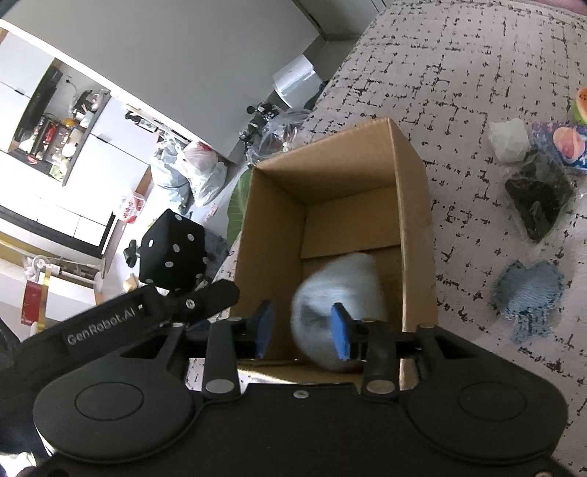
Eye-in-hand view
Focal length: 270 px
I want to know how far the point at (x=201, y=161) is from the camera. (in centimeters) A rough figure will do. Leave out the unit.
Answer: 118
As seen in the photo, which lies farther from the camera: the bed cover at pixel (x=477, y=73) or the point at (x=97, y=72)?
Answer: point at (x=97, y=72)
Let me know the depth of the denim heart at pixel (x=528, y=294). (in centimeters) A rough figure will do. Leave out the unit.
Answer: 15
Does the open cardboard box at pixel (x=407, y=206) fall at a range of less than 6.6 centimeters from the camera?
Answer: No.
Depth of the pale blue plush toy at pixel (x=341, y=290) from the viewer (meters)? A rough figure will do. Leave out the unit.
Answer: 0.19
